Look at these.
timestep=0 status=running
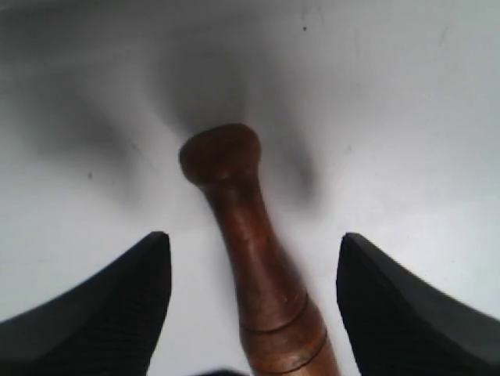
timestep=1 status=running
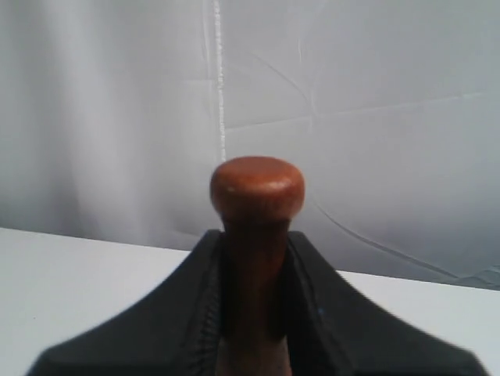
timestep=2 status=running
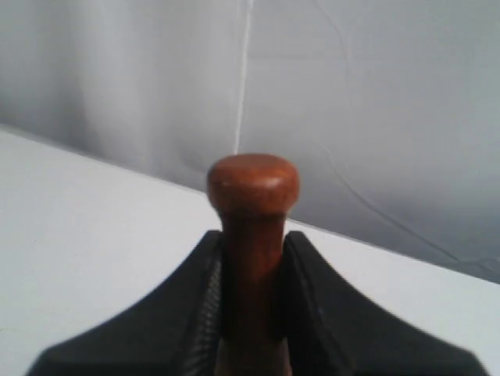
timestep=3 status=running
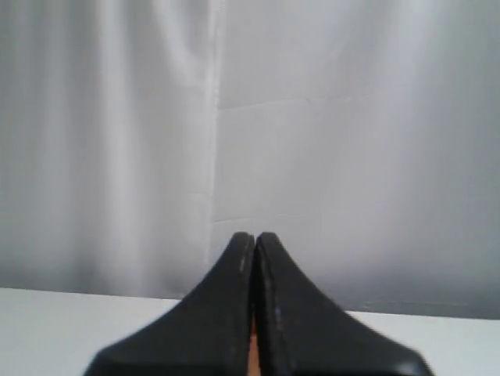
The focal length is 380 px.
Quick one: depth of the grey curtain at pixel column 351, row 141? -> about 77 cm
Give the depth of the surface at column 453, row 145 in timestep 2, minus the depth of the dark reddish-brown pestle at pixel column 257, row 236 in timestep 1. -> 34 cm
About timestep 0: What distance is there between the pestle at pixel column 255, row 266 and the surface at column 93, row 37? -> about 9 cm
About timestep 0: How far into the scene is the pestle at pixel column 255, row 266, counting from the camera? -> about 12 cm
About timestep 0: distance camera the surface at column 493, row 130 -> about 13 cm
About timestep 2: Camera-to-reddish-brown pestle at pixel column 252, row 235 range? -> about 10 cm
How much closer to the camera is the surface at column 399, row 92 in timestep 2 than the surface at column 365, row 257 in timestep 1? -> 9 cm
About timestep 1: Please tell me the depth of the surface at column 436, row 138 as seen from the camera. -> about 45 cm
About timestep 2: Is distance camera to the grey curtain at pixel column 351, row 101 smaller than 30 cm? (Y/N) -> N
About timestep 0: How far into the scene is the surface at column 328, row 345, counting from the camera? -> about 14 cm
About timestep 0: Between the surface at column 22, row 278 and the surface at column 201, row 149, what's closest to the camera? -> the surface at column 201, row 149
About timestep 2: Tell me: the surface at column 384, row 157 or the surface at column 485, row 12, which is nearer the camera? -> the surface at column 485, row 12
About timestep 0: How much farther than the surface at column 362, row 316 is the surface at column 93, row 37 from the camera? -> about 2 cm
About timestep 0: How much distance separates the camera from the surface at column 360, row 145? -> about 13 cm
